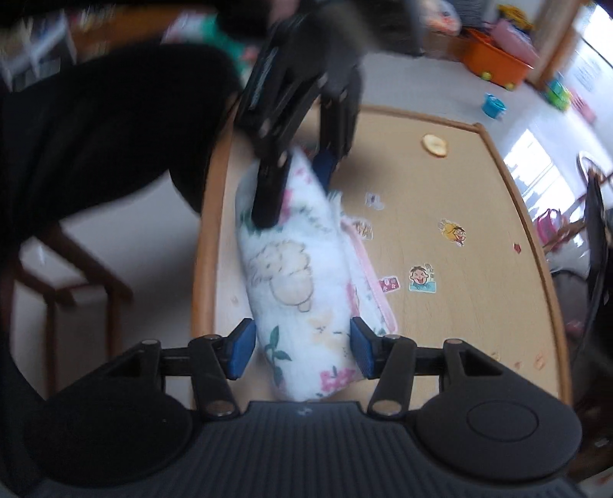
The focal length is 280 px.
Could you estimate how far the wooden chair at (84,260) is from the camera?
I'd say 43.5 cm.
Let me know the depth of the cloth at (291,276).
16.5 cm.
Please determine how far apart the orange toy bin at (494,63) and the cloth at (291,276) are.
Straight line: 224.0 cm.
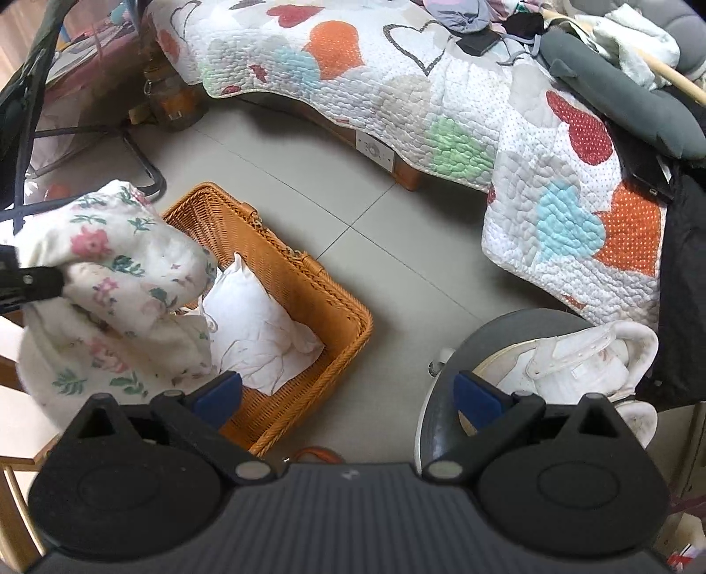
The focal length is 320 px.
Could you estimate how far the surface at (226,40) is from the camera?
I'd say 42.9 cm.
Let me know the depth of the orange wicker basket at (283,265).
48.0 cm.
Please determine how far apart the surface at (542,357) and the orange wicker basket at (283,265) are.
Straight line: 36.7 cm.
